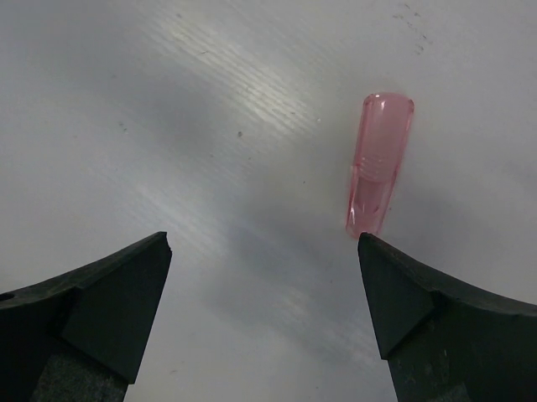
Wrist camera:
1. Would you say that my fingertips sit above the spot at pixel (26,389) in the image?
Yes.
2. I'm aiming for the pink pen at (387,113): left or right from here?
For the pink pen, it's right.
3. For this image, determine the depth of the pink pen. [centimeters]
17.7 cm from the camera.
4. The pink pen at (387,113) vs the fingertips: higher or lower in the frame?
In the frame, the pink pen at (387,113) appears higher than the fingertips.
